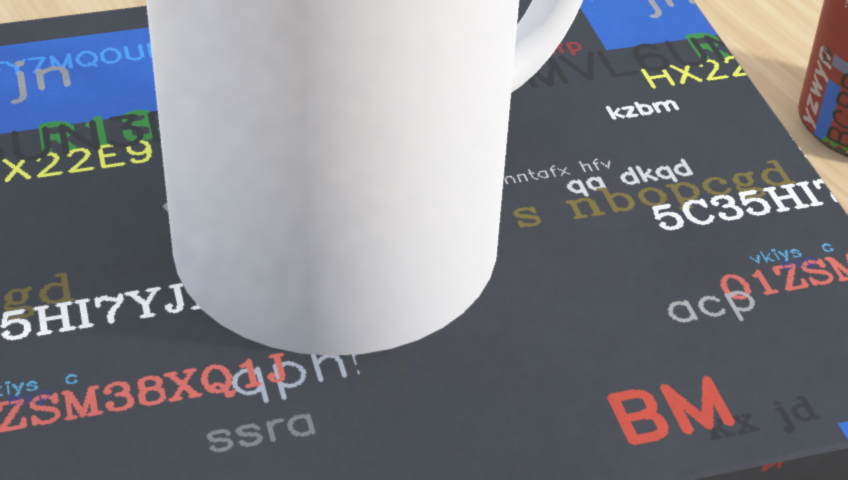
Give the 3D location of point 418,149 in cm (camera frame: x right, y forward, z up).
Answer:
(-0.1, 27.3, 1.6)

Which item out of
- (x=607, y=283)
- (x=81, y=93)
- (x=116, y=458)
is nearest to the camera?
(x=116, y=458)

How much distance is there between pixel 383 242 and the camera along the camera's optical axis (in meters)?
0.285

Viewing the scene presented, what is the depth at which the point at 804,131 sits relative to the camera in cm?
58.2

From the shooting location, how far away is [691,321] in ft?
1.029

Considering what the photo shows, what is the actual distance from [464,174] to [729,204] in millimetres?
82

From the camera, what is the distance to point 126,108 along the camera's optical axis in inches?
14.17

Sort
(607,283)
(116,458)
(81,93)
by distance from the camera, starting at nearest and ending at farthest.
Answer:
(116,458) < (607,283) < (81,93)

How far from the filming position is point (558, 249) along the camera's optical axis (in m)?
0.328

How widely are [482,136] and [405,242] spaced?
2.4 cm

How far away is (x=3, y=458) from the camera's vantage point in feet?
0.923

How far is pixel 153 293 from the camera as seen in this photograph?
12.38 inches

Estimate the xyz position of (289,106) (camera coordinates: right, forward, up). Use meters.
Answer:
(-0.023, 0.262, 0.023)

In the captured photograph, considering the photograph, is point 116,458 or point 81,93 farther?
point 81,93

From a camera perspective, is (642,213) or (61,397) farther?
(642,213)

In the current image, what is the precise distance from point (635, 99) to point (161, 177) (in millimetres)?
114

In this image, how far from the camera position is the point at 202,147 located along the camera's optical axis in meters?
0.279

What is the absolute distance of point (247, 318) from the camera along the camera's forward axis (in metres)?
0.302

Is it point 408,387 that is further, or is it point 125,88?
point 125,88

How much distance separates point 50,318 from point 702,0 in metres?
0.406

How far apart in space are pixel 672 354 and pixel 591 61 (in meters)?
0.100

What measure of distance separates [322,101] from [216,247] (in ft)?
0.154

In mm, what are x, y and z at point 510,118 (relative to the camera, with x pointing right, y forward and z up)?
(20, 362, 29)
